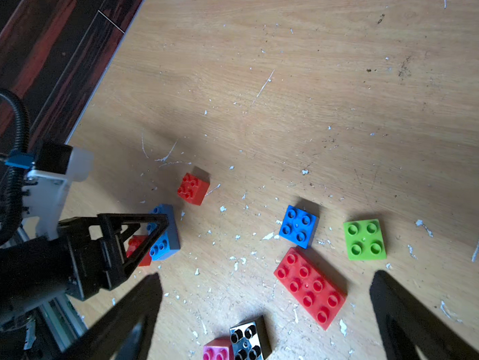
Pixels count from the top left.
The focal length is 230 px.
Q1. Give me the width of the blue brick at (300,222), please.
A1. 3 cm

